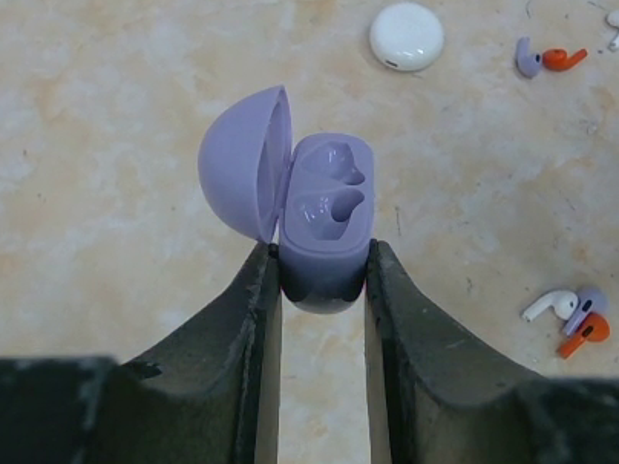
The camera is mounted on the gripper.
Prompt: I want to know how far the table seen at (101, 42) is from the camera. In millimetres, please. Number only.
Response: 401

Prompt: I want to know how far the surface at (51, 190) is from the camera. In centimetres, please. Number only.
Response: 36.7

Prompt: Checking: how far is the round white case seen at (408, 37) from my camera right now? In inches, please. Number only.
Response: 15.0

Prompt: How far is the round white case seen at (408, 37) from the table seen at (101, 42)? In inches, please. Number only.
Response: 8.2

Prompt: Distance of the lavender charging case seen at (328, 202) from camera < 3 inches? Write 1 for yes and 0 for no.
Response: 0

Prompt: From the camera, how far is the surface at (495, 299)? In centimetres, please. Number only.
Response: 34.7

